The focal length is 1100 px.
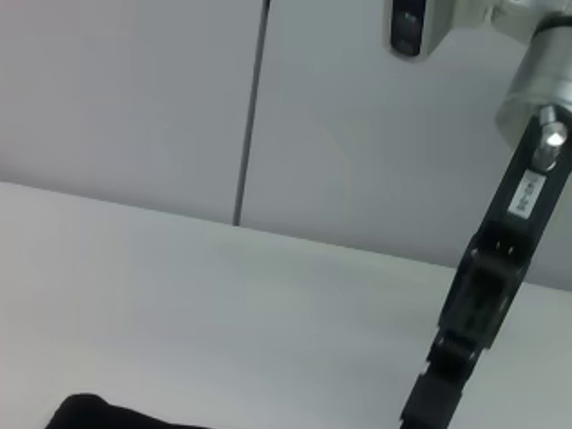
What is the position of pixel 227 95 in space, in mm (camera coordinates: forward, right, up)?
(777, -41, 84)

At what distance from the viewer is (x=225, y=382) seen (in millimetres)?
558

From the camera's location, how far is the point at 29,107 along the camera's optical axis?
80.2 centimetres

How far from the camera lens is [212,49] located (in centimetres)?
76.9

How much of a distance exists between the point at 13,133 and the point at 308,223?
0.221m

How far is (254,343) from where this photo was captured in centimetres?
60.8

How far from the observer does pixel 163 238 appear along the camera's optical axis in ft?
2.445

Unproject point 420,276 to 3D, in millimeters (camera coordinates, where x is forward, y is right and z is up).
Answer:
(747, 92, -42)

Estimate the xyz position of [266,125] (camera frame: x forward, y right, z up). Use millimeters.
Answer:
(779, -13, 63)

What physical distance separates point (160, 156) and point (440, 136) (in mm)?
201

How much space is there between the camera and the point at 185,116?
2.578 feet

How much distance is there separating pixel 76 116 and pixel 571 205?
0.356m

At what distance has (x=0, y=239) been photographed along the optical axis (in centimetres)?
69.9

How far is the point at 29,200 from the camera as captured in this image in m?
0.784

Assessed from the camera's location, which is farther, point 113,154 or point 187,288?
point 113,154

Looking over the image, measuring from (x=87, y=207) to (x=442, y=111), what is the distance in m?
0.257

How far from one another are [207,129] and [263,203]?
0.218 ft

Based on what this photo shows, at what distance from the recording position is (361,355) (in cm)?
61.1

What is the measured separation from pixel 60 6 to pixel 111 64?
5.2 cm

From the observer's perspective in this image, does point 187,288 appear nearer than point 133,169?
Yes
